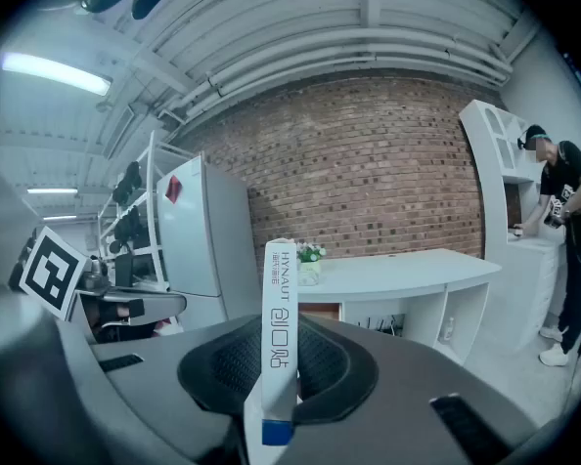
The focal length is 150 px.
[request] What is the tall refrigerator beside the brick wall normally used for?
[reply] Keeping food and drinks cold
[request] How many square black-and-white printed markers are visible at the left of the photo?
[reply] There is one square black-and-white marker visible.
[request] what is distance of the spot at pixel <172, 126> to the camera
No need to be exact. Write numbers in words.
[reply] one thousand three hundred fifty-six millimetres
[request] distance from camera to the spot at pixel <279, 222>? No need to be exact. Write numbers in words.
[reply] one thousand two hundred fifty-seven millimetres
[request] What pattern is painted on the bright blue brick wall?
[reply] The brick wall is not bright blue; it is brown, with no painted pattern visible.
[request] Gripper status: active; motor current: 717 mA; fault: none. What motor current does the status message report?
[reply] 717 mA
